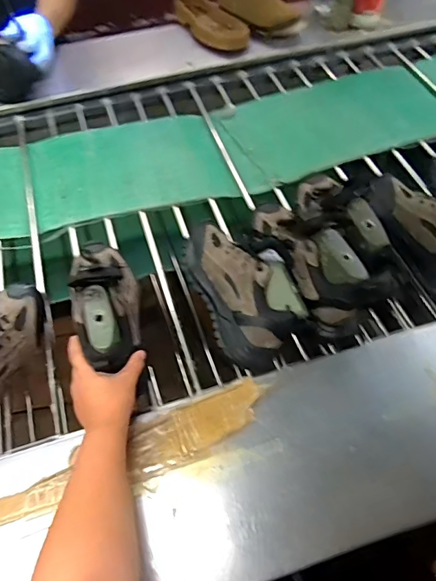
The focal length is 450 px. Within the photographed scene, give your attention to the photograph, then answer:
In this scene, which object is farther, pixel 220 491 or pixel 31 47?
pixel 31 47

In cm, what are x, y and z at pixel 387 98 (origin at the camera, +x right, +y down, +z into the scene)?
(42.5, -48.3, 116.9)

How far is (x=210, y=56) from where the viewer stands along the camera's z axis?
1.25 m

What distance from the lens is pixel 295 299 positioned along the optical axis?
26.23 inches

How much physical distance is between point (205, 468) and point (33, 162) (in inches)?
31.51

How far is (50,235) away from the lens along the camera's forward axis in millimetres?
871

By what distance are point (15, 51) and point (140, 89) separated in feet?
1.00

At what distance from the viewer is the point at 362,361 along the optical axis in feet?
2.23

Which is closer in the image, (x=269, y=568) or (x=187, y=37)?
(x=269, y=568)

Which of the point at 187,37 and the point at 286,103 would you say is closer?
the point at 286,103

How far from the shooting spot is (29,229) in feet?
2.87

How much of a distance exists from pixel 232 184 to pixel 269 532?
0.68 meters

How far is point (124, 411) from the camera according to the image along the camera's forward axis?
554 millimetres

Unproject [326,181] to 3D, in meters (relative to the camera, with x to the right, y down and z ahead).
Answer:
(0.198, -0.200, 0.841)

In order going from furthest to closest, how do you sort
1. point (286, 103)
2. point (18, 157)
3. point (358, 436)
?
point (286, 103), point (18, 157), point (358, 436)

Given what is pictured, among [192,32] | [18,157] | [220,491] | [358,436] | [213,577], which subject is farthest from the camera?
[192,32]

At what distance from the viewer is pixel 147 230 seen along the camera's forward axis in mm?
890

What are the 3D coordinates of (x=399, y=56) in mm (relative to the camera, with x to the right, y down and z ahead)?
(503, -649, 1295)

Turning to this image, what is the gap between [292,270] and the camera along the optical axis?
71.7 centimetres

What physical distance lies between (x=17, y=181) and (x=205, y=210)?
43.0cm

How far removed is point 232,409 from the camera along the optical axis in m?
0.61

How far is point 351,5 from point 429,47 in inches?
10.09

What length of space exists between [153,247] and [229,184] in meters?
0.23
